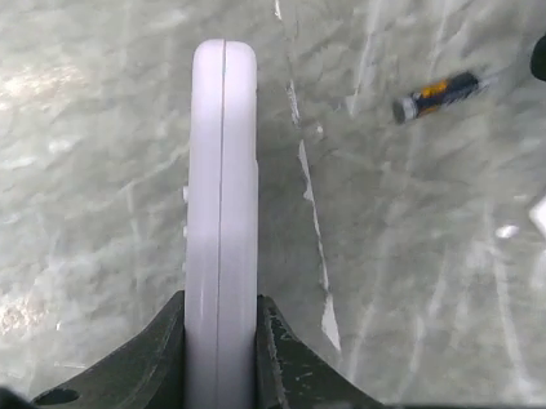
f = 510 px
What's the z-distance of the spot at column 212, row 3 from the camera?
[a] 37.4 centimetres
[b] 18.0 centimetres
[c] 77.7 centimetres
[b] 18.0 centimetres
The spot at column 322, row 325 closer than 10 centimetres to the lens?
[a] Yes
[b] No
[b] No
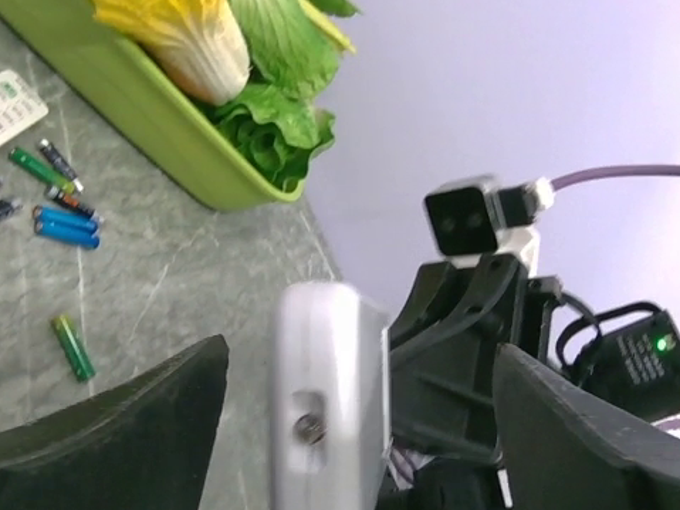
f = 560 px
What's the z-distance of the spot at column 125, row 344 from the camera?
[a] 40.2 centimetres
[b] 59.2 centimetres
[a] 40.2 centimetres
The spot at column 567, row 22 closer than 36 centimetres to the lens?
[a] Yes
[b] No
[b] No
